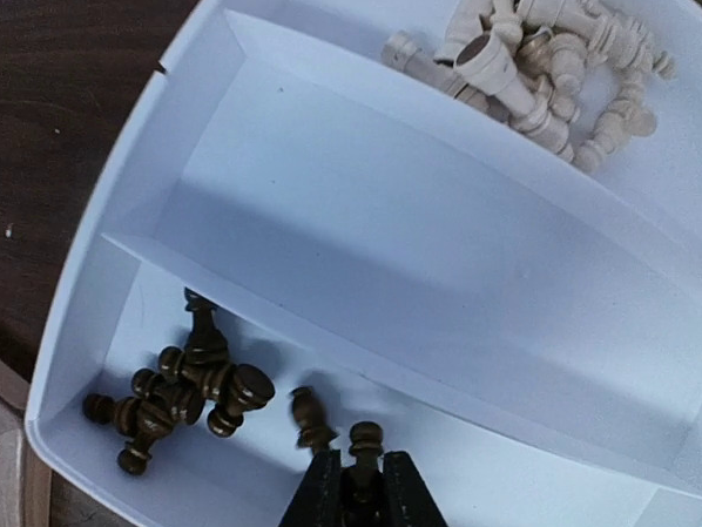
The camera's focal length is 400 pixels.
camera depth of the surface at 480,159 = 13.2 cm
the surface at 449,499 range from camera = 13.6 cm
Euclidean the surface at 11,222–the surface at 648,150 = 29.1 cm
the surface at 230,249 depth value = 13.5 cm
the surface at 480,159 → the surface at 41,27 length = 22.7 cm
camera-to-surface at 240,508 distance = 12.8 cm
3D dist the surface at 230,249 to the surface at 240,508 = 9.8 cm
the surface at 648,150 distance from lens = 13.5 cm
